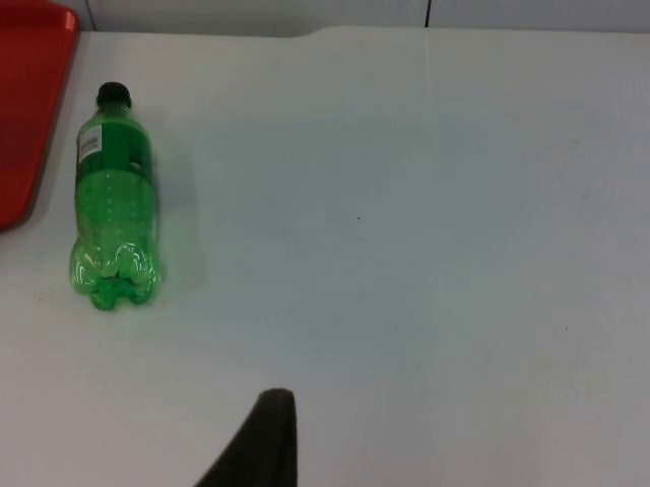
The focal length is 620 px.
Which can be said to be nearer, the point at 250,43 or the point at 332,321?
the point at 332,321

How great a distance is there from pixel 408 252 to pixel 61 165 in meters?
0.33

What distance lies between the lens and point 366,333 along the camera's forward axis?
1.498 feet

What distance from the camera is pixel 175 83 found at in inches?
25.69

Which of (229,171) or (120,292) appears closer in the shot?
(120,292)

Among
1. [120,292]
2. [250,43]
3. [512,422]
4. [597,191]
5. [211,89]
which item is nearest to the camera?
[512,422]

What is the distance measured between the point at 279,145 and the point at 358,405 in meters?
0.28

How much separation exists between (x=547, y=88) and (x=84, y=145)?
1.503 feet

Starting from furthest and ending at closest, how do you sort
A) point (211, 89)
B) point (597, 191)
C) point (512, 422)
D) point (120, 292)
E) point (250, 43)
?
point (250, 43) > point (211, 89) > point (597, 191) > point (120, 292) > point (512, 422)

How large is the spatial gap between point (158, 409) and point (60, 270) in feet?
0.51

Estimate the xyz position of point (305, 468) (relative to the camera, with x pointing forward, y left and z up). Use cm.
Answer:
(39.2, 1.2, -13.1)

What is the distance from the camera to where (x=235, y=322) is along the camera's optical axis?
18.19 inches

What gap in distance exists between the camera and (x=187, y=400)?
422mm

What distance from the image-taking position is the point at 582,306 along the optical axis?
47.3cm

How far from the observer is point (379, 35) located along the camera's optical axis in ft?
2.34

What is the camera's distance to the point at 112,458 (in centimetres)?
39.7

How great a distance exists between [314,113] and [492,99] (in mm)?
183

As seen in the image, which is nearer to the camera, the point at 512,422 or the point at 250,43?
the point at 512,422

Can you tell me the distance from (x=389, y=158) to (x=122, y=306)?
0.27m

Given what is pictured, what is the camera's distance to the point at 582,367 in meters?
0.44

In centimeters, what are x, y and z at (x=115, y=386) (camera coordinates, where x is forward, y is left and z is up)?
(42.9, 14.4, -8.6)

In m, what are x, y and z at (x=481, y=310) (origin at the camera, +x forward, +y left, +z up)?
(0.470, -0.120, -0.038)

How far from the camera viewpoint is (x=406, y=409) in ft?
1.37
